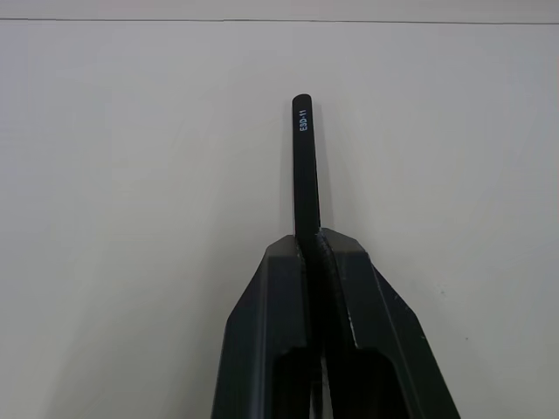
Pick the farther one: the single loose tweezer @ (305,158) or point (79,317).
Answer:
the single loose tweezer @ (305,158)
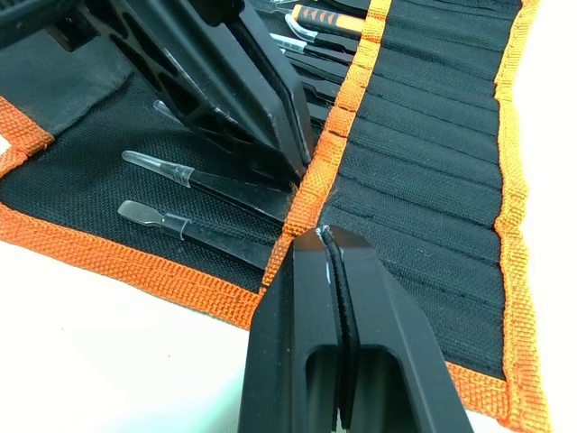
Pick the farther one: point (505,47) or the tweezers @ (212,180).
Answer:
point (505,47)
